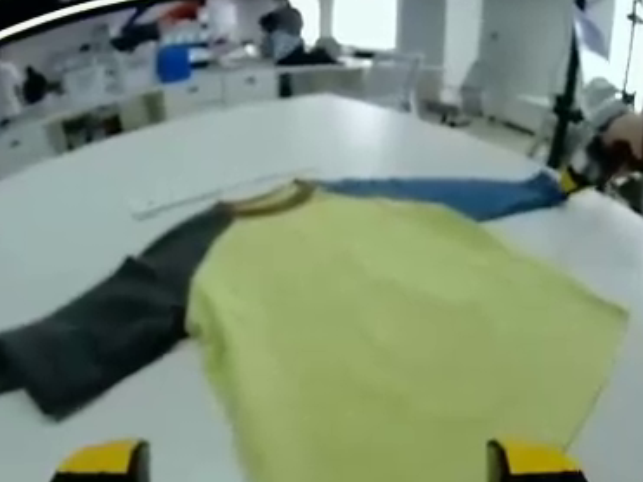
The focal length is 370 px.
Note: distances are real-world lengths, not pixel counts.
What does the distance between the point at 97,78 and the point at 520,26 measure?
468.7 centimetres

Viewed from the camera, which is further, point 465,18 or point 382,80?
point 465,18

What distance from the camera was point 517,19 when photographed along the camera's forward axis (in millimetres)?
3672

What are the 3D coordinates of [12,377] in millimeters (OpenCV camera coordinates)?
(-249, 99, 203)

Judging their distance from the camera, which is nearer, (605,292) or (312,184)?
(605,292)

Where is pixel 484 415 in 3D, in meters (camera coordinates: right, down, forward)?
(0.106, 0.108, 0.200)

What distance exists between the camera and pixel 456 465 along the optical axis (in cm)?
17.1

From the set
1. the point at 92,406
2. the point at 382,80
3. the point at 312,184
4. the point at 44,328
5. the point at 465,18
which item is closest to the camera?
the point at 92,406

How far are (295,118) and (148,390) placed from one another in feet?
2.56

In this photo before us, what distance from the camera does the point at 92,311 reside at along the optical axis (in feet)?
0.90

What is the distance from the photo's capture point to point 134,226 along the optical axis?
421 mm

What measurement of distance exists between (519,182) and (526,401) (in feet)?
1.38

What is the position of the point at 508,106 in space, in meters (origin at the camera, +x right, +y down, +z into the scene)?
(2.466, -1.861, 4.244)

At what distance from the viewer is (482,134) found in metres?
3.73

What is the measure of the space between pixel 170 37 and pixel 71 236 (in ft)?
20.30

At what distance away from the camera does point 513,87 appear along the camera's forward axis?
4.08m

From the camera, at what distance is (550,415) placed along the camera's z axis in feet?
0.64

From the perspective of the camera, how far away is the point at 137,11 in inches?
185.71

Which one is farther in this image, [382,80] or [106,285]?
[382,80]

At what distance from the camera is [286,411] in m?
0.20

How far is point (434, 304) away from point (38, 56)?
22.361 ft

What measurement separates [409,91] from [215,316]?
2.65 metres

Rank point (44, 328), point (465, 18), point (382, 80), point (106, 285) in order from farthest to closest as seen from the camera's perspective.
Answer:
point (465, 18), point (382, 80), point (106, 285), point (44, 328)
